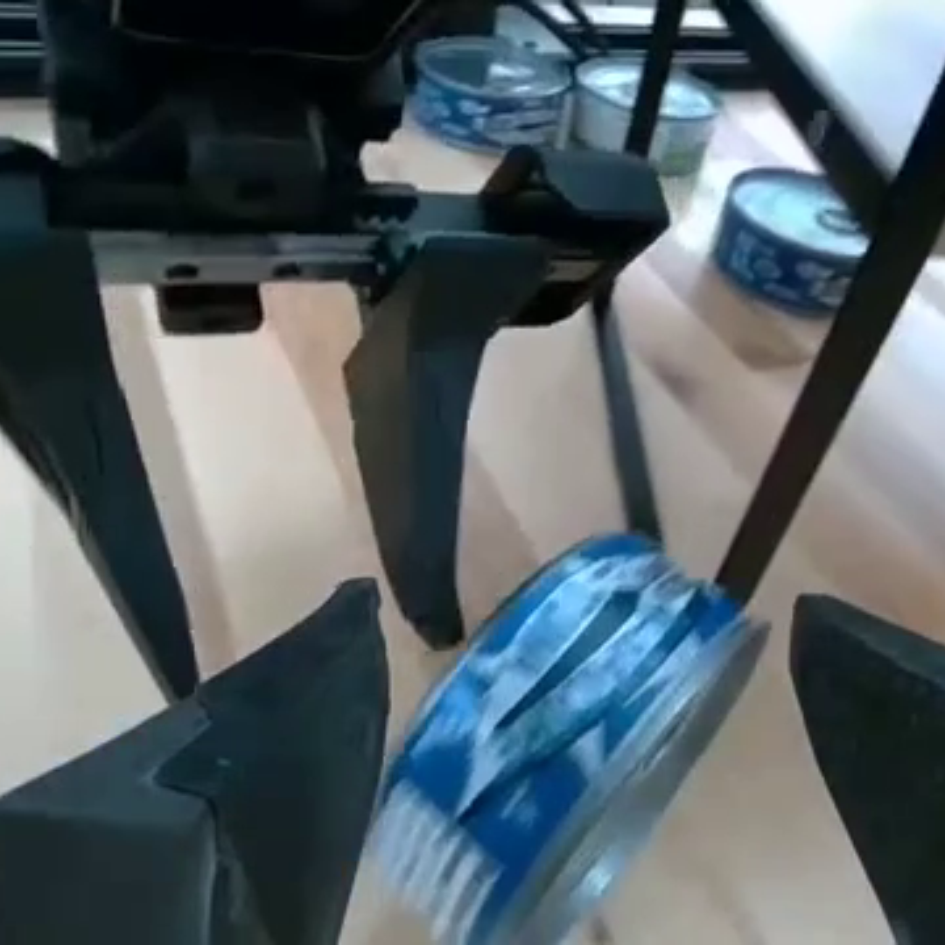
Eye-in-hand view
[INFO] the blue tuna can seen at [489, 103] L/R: left
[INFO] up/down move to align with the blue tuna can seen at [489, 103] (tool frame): 8 centimetres up
